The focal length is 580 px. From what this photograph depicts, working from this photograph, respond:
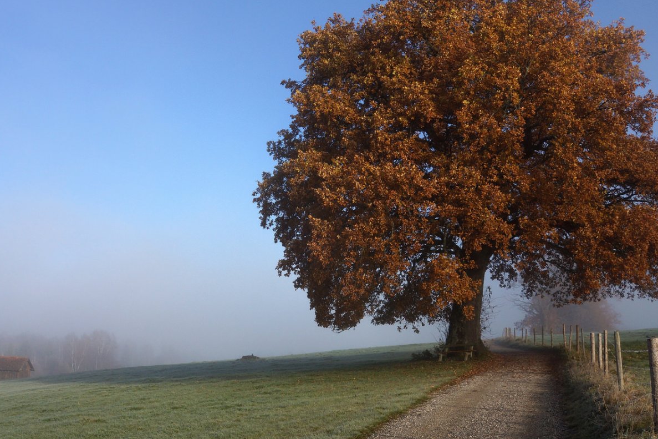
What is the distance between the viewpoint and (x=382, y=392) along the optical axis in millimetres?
17802

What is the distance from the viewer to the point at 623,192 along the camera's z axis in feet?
90.1

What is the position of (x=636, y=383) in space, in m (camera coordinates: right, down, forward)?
(7.84, 4.20, 14.86)

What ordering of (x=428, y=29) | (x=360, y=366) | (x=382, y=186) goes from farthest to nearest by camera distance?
(x=360, y=366) > (x=428, y=29) > (x=382, y=186)

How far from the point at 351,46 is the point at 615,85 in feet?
36.0

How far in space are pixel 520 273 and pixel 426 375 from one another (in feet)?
42.3

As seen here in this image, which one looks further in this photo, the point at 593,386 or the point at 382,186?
the point at 382,186

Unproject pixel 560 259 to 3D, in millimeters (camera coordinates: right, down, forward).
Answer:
(11066, 1955, 28183)

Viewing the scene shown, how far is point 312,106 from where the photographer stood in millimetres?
23566

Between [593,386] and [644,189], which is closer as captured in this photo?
[593,386]

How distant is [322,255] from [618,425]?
40.4 ft

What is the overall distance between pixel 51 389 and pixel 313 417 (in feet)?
72.2

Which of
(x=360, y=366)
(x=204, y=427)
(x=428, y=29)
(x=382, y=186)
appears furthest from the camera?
(x=360, y=366)

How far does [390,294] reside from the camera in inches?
874

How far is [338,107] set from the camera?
22511 millimetres

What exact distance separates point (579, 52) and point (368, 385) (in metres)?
16.9

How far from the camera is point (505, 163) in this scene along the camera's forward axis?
2188cm

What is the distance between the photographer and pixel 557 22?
83.9ft

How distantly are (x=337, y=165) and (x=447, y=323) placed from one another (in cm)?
1377

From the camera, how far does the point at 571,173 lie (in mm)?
21569

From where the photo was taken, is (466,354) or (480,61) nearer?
(480,61)

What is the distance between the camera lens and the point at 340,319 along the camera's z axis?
2511 cm

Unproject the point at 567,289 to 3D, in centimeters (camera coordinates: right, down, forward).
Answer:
(1226, 367, 3019)
